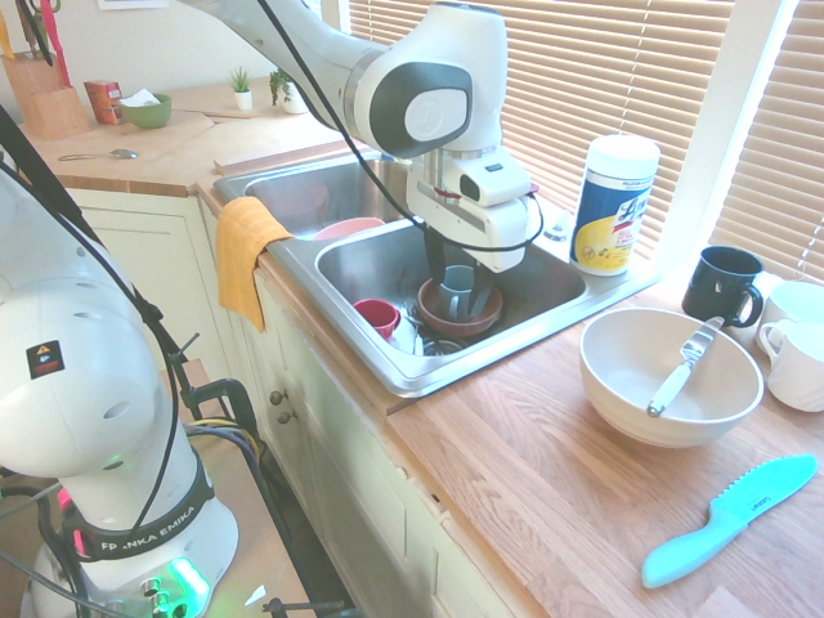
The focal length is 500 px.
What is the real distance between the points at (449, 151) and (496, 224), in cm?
9.2
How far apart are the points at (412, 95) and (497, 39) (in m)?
0.11
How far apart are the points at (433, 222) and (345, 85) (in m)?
0.22
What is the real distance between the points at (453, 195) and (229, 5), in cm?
28.2
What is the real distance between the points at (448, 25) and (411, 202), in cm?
25.3
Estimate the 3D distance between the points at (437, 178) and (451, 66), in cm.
12.8
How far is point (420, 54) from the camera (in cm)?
44.5
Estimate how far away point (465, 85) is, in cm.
45.8
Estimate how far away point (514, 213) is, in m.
0.53
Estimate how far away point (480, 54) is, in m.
0.47
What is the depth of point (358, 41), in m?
0.50
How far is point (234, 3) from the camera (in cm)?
39.9
